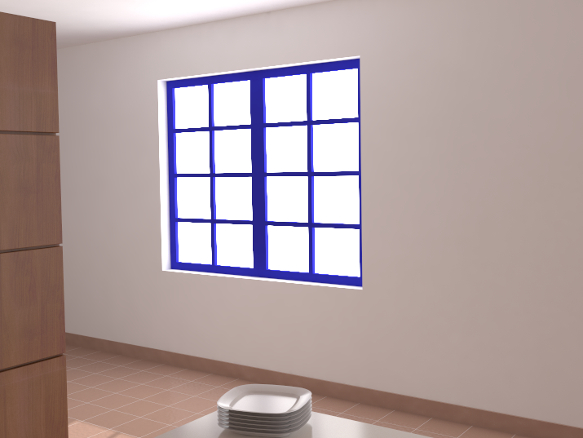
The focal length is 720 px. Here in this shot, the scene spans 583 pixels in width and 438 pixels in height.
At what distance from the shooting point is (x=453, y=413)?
4.19 meters

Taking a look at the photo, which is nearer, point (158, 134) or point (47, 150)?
point (47, 150)

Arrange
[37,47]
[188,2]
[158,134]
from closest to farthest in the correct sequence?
[37,47]
[188,2]
[158,134]

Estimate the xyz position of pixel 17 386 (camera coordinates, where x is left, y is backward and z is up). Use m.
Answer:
(0.94, -2.46, -0.57)

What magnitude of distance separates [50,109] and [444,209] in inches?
93.9

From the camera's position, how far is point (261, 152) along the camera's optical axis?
196 inches

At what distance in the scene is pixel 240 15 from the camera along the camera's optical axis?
190 inches

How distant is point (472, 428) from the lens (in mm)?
4086

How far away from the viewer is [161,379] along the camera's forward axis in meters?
5.07

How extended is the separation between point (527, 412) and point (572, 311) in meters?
0.62

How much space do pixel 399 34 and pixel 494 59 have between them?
0.59 meters

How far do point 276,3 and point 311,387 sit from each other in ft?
8.08

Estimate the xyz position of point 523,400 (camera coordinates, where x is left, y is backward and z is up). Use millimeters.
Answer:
(-1254, -3970, -981)

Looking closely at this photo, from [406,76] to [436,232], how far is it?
3.03 feet

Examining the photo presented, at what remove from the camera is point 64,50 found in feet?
19.5

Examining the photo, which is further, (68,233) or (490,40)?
(68,233)

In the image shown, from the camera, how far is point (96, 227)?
5.84m

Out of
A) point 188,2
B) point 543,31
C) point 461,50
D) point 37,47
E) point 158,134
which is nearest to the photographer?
point 37,47

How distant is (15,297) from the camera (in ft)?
8.02

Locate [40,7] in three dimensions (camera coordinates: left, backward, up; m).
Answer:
(1.58, -4.46, 1.32)

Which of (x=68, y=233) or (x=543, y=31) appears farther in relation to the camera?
(x=68, y=233)

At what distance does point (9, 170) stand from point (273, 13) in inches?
108

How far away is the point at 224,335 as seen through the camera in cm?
514
